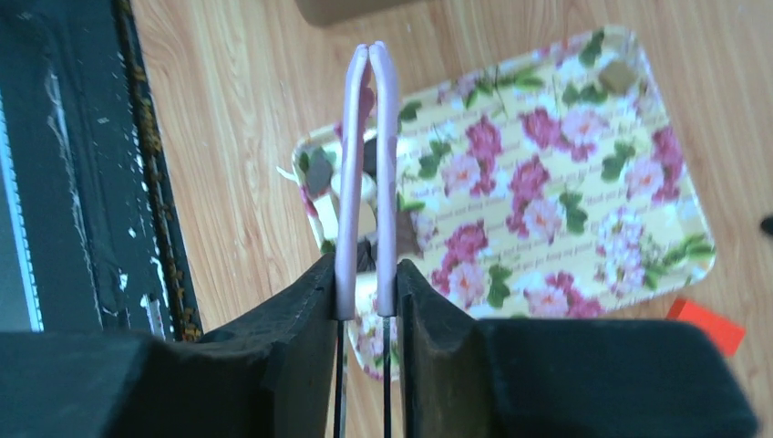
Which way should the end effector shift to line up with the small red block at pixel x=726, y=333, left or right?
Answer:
right
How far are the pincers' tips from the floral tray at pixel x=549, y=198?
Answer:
22.6 centimetres
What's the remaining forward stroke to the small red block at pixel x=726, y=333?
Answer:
4.4 centimetres
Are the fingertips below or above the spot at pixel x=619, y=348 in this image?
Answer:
above
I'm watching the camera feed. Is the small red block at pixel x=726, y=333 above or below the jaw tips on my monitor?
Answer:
below
